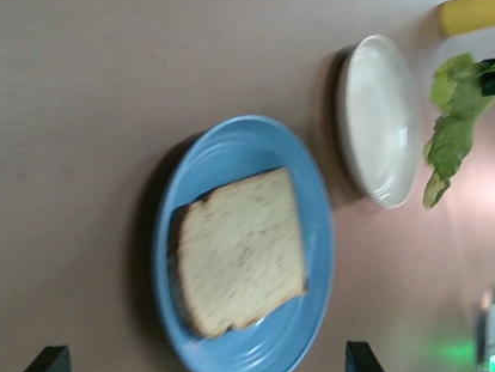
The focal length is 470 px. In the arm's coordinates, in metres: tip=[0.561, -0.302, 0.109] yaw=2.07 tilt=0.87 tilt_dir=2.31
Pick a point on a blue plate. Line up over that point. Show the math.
Blue plate: at (240, 364)
Spot straight below the gripper: (48, 312)
Error right in the picture ≈ 0.143 m
Error up in the picture ≈ -0.057 m
Picture right, in the arm's axes = (cos(yaw), sin(yaw)) = (cos(2.07), sin(2.07)) = (-0.479, 0.878)
Picture up, in the arm's axes = (-sin(yaw), cos(yaw)) = (-0.878, -0.479)
Move = error right × picture right + error up × picture up = 0.143 × (-0.479, 0.878) + (-0.057) × (-0.878, -0.479) = (-0.018, 0.153) m
New position = tip + move = (0.561, -0.302) + (-0.018, 0.153) = (0.543, -0.149) m
Length of the move = √((-0.018)² + 0.153²) = 0.154 m
Lined up before the move (within 0.02 m)? 0.154 ≥ 0.02, so no
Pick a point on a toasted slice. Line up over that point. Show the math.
Toasted slice: at (240, 266)
Spot straight below the gripper: (48, 312)
Error right in the picture ≈ 0.137 m
Error up in the picture ≈ 0.014 m
Picture right, in the arm's axes = (cos(yaw), sin(yaw)) = (cos(2.07), sin(2.07)) = (-0.479, 0.878)
Picture up, in the arm's axes = (-sin(yaw), cos(yaw)) = (-0.878, -0.479)
Move = error right × picture right + error up × picture up = 0.137 × (-0.479, 0.878) + 0.014 × (-0.878, -0.479) = (-0.078, 0.114) m
New position = tip + move = (0.561, -0.302) + (-0.078, 0.114) = (0.483, -0.188) m
Length of the move = √((-0.078)² + 0.114²) = 0.138 m
Lined up before the move (within 0.02 m)? 0.138 ≥ 0.02, so no
